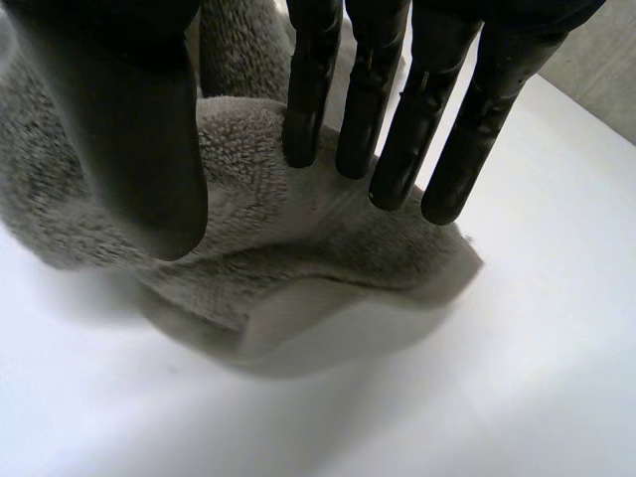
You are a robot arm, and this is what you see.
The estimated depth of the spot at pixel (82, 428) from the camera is 20 centimetres.
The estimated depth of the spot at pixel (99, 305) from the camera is 23 centimetres.
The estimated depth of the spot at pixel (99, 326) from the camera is 22 centimetres.
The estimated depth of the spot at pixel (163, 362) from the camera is 22 centimetres.
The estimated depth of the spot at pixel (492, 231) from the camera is 36 centimetres.
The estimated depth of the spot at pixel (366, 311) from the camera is 27 centimetres.
